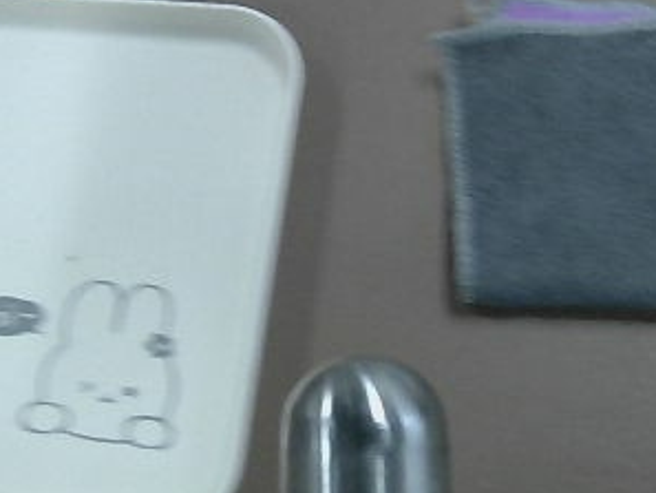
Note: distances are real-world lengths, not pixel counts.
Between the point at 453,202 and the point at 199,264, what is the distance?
0.101 m

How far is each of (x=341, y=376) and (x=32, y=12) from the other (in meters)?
0.342

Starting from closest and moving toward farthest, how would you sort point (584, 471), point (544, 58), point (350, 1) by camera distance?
point (584, 471)
point (544, 58)
point (350, 1)

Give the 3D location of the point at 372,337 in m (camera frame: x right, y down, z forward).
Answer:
(0.016, 0.034, 0.381)

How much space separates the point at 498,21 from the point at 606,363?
145mm

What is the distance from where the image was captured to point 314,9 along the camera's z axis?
43.4 centimetres

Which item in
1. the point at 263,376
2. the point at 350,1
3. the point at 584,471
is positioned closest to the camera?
the point at 584,471

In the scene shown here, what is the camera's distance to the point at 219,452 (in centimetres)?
37.0

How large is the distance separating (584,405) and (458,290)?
0.200 feet

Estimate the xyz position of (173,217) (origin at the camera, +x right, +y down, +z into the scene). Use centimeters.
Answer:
(-6.2, -1.2, 40.7)

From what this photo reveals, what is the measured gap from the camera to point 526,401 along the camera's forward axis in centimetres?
36.6

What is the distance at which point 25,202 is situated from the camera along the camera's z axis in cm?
41.7

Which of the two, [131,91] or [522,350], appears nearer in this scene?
[522,350]

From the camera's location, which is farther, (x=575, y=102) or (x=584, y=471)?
(x=575, y=102)

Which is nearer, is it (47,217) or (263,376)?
(263,376)

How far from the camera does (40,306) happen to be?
1.310 feet

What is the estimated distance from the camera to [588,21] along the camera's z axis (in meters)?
0.413

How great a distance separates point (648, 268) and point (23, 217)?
244 millimetres

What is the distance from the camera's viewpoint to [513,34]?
41.3 centimetres

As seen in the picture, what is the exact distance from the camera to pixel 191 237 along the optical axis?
403mm

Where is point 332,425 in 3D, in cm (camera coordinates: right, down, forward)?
(0.1, 2.7, 15.1)

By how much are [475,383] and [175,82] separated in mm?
177

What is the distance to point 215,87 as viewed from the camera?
42.6 cm
